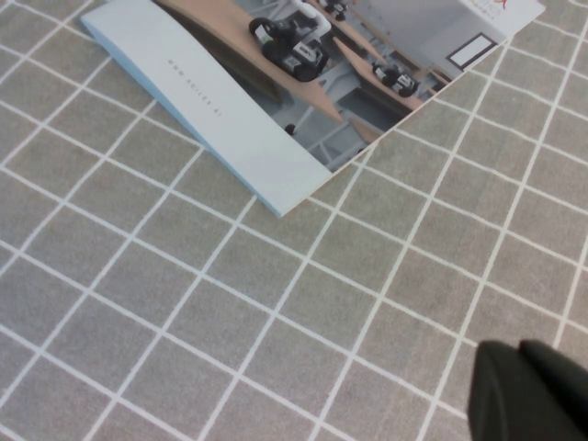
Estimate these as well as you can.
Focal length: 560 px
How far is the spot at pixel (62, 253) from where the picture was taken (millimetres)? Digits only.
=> 322
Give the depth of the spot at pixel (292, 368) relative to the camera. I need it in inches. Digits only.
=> 11.8
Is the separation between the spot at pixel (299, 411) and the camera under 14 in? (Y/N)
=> Y
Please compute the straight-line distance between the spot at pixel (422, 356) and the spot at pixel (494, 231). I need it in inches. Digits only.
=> 3.8
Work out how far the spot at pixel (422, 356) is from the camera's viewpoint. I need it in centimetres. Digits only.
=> 30.9
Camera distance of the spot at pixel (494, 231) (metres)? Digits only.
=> 0.350
